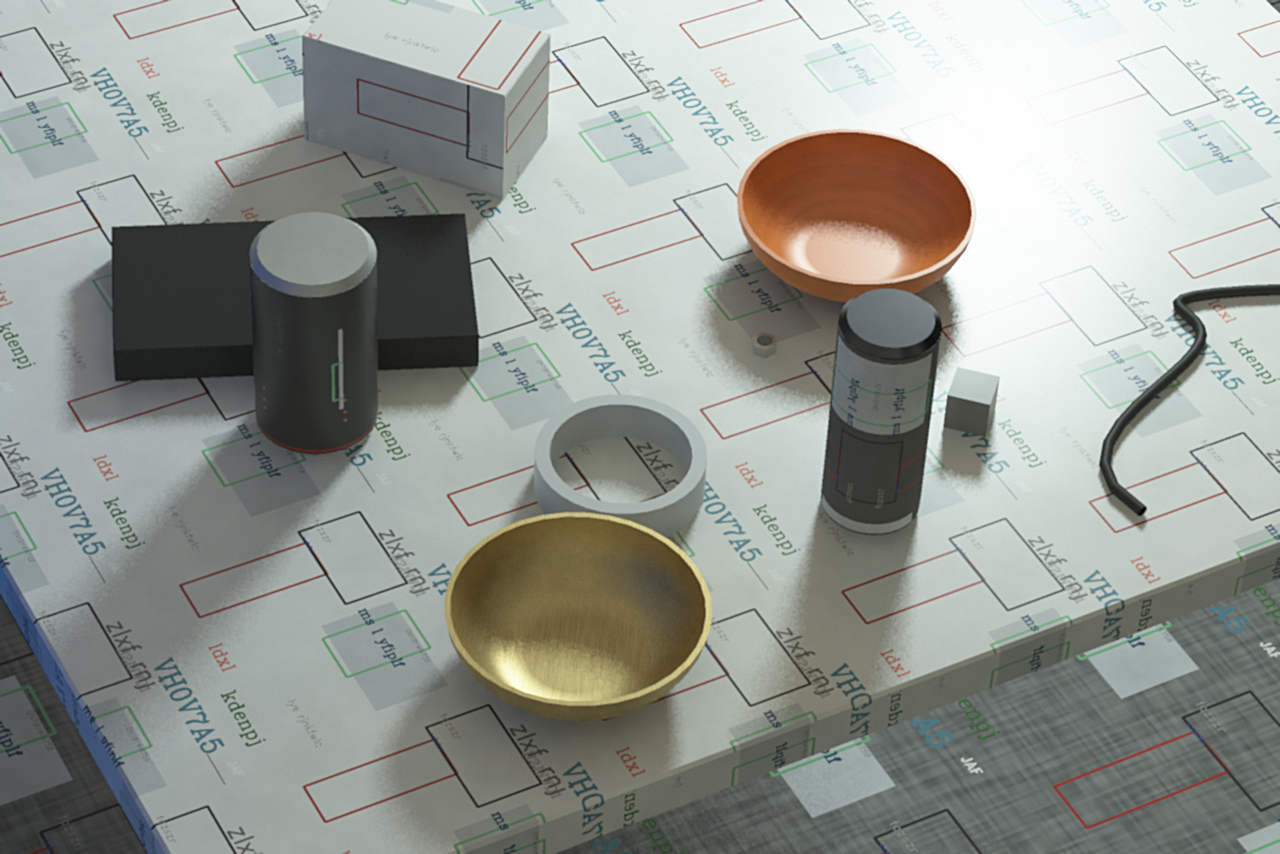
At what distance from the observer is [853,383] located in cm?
198.9

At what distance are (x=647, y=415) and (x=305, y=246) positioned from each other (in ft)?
0.688

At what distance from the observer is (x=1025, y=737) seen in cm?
311.1

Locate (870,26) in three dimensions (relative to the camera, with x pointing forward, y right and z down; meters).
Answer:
(2.381, 0.141, -0.245)

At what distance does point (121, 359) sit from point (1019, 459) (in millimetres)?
490

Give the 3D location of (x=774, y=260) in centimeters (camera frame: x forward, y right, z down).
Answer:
(216.1, 7.5, -9.2)

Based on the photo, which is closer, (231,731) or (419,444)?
(231,731)

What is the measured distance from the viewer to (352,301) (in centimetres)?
201.6

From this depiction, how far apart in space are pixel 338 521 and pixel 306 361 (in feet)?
0.286

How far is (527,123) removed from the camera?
224.7 centimetres

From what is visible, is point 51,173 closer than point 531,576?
No

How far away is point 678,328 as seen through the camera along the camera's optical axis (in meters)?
2.173

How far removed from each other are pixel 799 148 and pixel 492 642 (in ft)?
1.343

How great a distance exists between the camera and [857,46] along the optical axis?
2366 mm

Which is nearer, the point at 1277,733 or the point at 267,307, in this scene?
the point at 267,307

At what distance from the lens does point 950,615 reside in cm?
202.0

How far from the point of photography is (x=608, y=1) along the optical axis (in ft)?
7.838

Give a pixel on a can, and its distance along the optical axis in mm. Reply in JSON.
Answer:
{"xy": [880, 411], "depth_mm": 1994}
